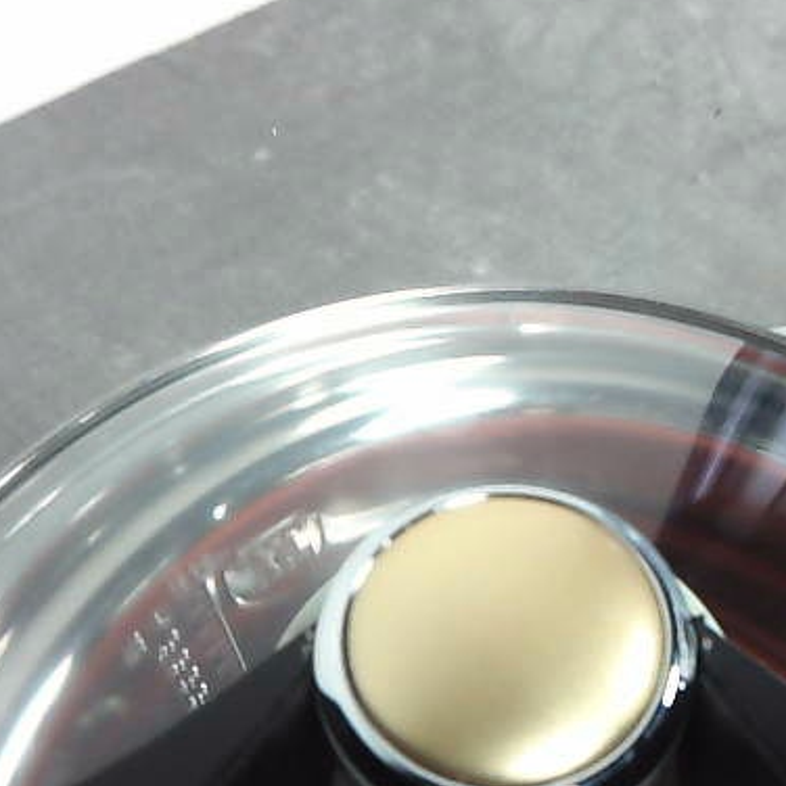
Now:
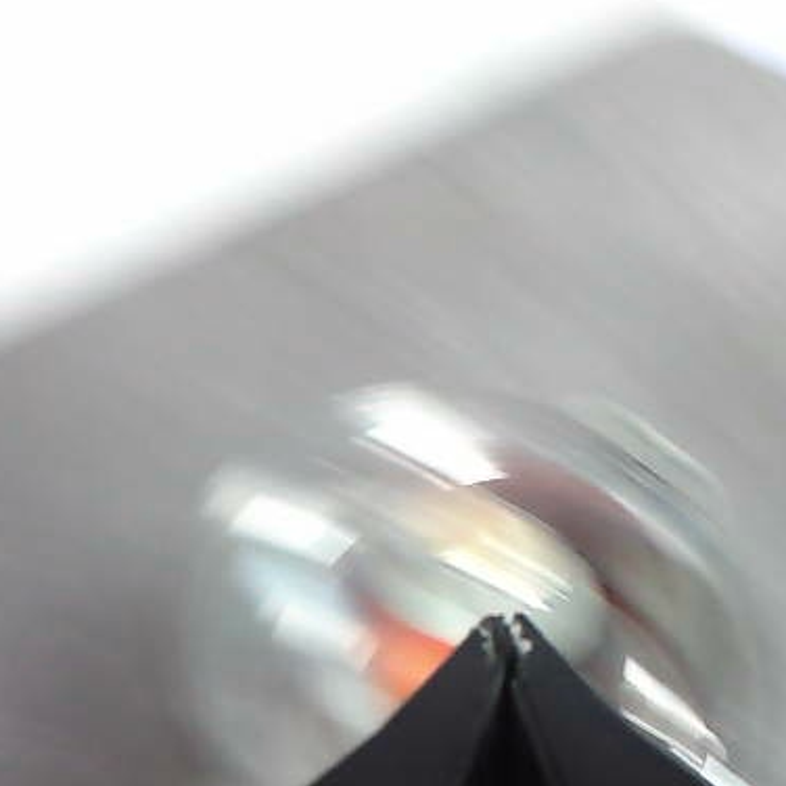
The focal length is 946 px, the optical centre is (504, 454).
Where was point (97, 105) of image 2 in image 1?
out of view
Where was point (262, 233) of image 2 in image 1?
[134, 94]
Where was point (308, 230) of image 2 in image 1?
[204, 87]
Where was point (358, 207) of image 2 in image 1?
[279, 52]
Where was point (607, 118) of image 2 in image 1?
out of view
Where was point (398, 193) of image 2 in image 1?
[337, 29]
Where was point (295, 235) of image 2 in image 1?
[185, 94]
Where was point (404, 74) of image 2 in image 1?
out of view
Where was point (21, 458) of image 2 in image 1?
out of view
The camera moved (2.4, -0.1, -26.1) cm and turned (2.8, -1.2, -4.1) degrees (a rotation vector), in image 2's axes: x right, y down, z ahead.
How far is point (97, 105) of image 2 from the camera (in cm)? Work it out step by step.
Same point in image 1: out of view, so can't triangulate
Depth ≈ 71.0 cm
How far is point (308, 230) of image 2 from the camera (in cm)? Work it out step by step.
Same point in image 1: (204, 87)
Lens distortion: small
With the camera's turn undone = (204, 87) rotated by (-2.8, 1.2, 4.1) degrees = (255, 122)
Parallax in y = 122 − 230 = -108 px
Pixels from centre = 122 − 454 = -332 px
Depth = (focal length × move down − pixels from centre × move ahead) ÷ parallax = (946 × (-0.1) − (-332) × (-26.1)) ÷ (-108) = (-94.6 − 8665.2) ÷ (-108) = -8759.8 ÷ (-108) = 81.1 cm
